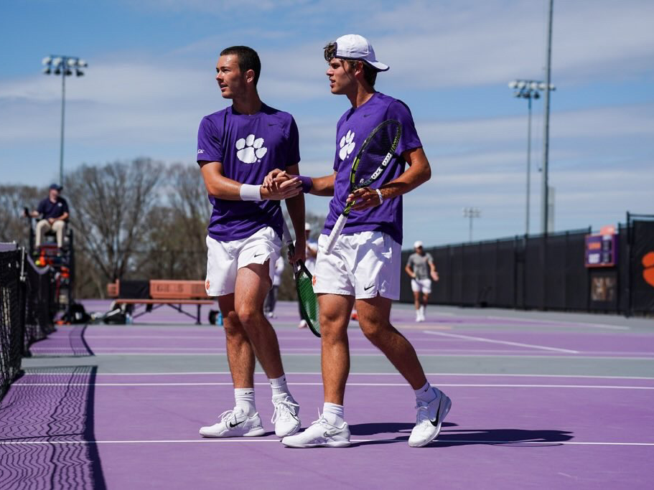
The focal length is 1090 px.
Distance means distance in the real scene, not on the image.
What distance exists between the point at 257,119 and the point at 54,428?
2.15 meters

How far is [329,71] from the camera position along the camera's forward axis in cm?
598

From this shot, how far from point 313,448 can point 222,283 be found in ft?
3.54

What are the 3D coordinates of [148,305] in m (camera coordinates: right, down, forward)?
(-4.01, 1.37, 24.31)

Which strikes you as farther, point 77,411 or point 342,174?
point 77,411

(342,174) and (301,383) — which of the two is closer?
(342,174)

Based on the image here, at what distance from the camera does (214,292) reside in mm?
6125

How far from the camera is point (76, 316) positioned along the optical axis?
72.1ft

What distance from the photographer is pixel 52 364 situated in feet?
36.4

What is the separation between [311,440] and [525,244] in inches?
1329

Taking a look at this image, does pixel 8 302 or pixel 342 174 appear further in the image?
pixel 8 302

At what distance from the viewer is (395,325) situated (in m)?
22.2

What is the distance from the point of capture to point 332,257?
5.75m

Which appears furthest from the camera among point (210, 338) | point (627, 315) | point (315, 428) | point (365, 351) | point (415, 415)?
point (627, 315)

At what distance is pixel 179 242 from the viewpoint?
69.8m

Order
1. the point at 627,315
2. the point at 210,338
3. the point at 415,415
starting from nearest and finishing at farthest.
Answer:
the point at 415,415, the point at 210,338, the point at 627,315

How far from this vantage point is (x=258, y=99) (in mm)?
6261

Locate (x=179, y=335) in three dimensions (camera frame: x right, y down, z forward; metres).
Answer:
(-2.41, 1.48, 17.78)

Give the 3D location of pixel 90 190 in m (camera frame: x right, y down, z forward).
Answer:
(-14.91, -3.43, 68.19)

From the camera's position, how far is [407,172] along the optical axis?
5.69m

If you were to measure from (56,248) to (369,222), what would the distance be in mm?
15765

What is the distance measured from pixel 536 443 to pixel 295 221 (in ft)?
5.94

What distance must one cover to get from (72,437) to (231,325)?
106cm
